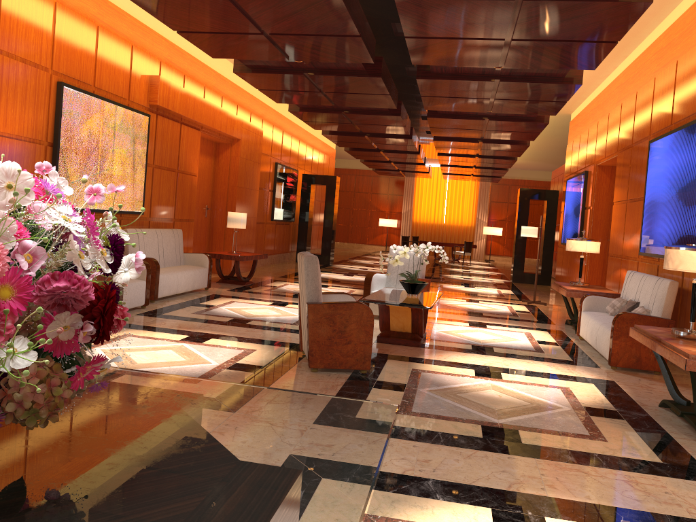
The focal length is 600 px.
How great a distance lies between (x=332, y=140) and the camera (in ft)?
50.0

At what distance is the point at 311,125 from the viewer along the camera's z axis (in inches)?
515

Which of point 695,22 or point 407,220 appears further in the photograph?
point 407,220

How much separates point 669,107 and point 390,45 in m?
4.36

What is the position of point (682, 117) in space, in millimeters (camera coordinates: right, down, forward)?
(3711, -1329, 6691)

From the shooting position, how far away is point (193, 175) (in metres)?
10.5

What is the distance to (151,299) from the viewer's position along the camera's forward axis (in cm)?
781

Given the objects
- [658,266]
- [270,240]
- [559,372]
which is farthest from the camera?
[270,240]

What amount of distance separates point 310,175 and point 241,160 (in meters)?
4.74

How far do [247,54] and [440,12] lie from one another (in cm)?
294

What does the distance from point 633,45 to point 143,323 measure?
307 inches

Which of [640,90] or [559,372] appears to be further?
[640,90]

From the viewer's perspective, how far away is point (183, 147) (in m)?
9.96

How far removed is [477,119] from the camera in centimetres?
1091

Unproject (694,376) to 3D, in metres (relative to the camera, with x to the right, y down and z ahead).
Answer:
(2.28, 0.91, 3.96)

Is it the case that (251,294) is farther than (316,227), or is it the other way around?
(316,227)

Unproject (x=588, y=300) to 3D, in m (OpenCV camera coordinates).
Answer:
(3.02, 0.80, 7.58)

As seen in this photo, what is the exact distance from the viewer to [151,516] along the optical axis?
102cm

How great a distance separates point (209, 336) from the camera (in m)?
6.06

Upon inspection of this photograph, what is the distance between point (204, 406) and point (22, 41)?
602 cm

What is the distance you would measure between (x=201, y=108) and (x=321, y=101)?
2027 mm

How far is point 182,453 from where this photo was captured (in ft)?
4.23

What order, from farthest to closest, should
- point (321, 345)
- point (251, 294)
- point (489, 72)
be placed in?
point (251, 294) > point (489, 72) > point (321, 345)
